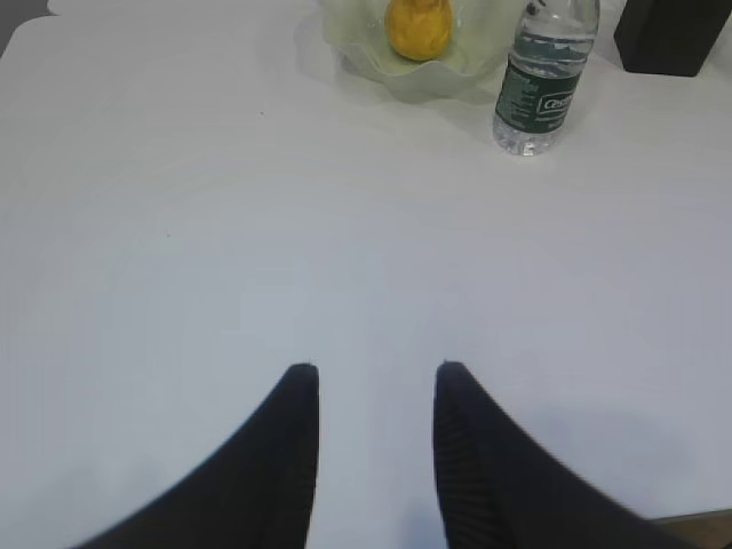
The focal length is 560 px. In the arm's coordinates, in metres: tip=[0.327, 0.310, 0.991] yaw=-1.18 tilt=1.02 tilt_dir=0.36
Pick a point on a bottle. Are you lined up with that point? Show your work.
Bottle: pixel (546, 80)
Going straight down, the gripper lands: below the image
Error right in the image ≈ 0.141 m
Error up in the image ≈ 0.328 m
Image right, in the arm's axes = (cos(yaw), sin(yaw)) = (cos(-1.18), sin(-1.18)) = (0.381, -0.925)
Image up, in the arm's axes = (-sin(yaw), cos(yaw)) = (0.925, 0.381)
Move = error right × image right + error up × image up = 0.141 × (0.381, -0.925) + 0.328 × (0.925, 0.381) = (0.357, -0.005) m
Target = tip + move = (0.327, 0.310) + (0.357, -0.005) = (0.684, 0.305) m
Length of the move = √(0.357² + (-0.005)²) = 0.357 m
Lined up (within 0.02 m)? 0.357 ≥ 0.02, so no
